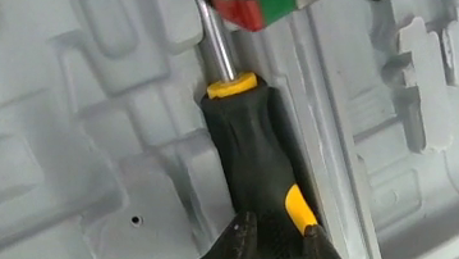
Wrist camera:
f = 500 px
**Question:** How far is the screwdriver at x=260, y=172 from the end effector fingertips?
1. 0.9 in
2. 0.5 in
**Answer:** 1.

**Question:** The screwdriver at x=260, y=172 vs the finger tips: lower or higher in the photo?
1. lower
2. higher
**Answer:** 2.

